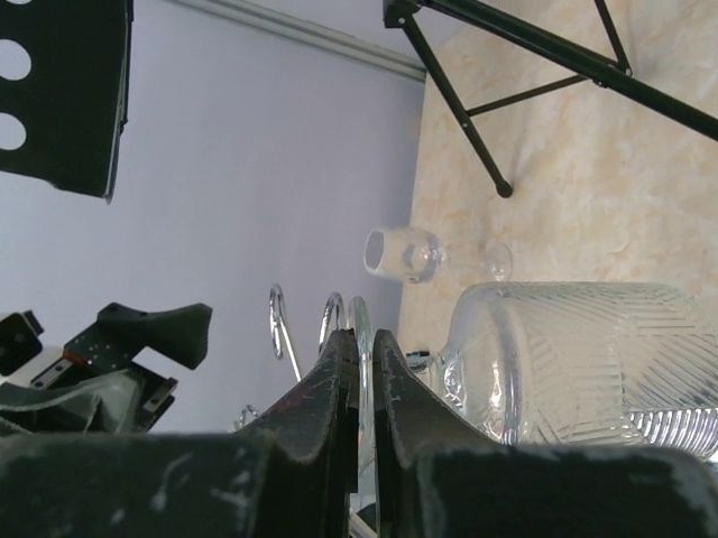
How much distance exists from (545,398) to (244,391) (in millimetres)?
764

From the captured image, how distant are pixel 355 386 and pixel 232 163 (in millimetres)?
794

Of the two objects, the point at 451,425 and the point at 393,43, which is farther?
the point at 393,43

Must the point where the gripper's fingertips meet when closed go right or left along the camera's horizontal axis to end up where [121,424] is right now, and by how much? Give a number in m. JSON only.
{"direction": "left", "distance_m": 0.167}

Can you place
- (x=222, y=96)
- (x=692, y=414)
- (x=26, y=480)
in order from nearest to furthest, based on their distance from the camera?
(x=26, y=480), (x=692, y=414), (x=222, y=96)

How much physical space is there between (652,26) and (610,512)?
574 mm

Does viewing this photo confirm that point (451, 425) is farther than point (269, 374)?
No

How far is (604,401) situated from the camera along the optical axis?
0.143 meters

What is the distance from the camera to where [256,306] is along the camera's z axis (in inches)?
33.52

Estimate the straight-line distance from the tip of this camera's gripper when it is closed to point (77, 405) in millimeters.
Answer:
286

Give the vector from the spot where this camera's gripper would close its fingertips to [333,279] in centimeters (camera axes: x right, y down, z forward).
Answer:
(-4.8, -0.1, 75.5)

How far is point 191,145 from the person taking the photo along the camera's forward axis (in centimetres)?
81.4

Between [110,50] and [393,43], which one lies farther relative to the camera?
[393,43]

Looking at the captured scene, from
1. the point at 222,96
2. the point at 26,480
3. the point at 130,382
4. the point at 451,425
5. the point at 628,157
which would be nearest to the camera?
the point at 26,480

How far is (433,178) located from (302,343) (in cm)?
37.4

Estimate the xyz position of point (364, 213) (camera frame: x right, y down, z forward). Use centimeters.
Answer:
(1.0, -10.5, 92.8)

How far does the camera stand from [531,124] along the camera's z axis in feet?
2.020

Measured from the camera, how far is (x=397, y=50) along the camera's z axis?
91.7 cm

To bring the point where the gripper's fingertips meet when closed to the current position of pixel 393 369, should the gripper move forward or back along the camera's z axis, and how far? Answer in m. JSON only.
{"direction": "back", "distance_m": 0.043}

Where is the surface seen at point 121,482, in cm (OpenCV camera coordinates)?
(-1.6, 1.4, 3.2)

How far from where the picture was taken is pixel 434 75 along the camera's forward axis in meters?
0.459

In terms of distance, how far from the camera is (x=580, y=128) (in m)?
0.536

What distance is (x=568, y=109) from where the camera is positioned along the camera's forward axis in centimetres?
55.7

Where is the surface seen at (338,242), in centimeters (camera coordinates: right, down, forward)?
(-3.8, -4.9, 90.8)

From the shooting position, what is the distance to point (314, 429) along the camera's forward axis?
75mm

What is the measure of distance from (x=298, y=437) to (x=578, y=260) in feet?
1.670

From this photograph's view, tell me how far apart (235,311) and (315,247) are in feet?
0.597
